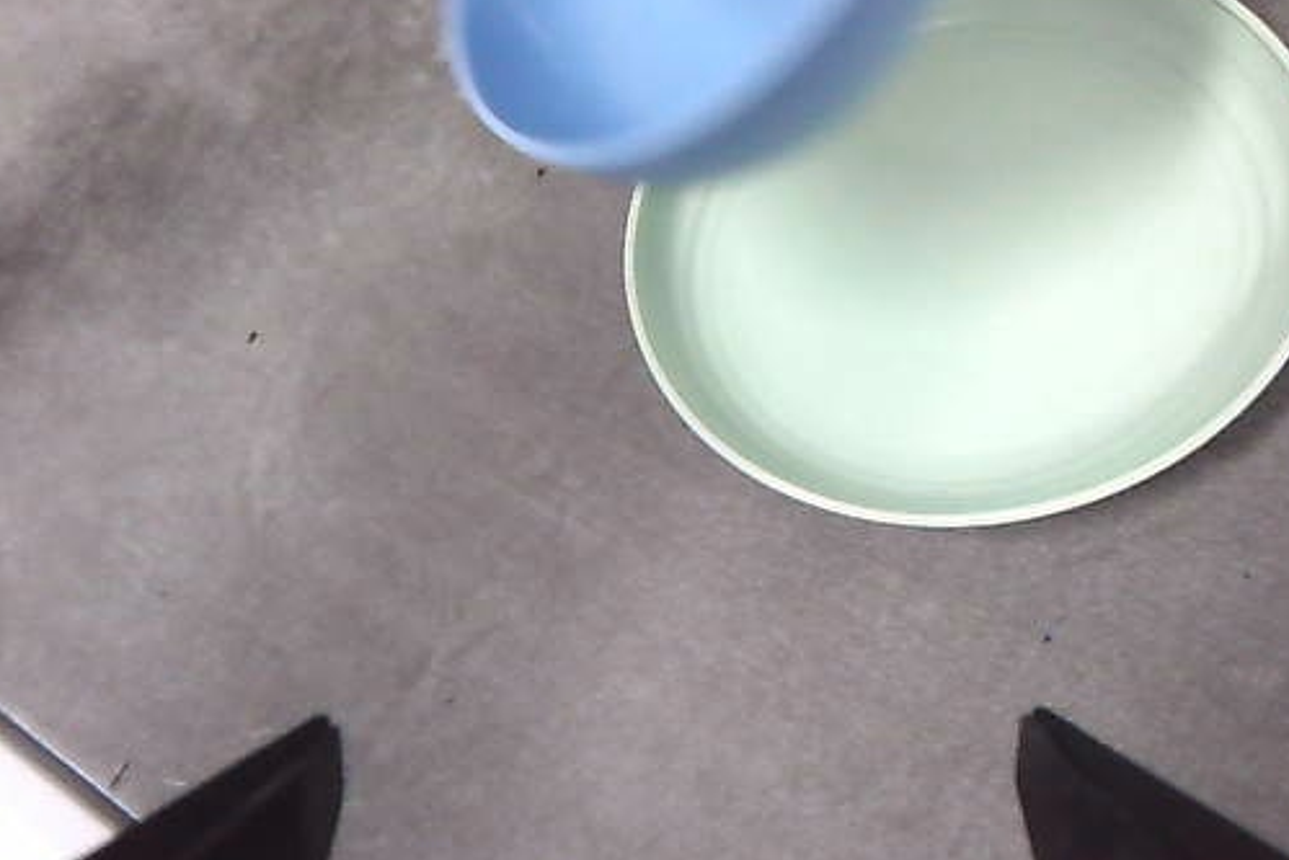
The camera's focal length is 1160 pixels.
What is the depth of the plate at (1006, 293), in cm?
32.4
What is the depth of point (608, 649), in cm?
34.1
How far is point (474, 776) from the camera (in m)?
0.34
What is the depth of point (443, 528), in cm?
37.3
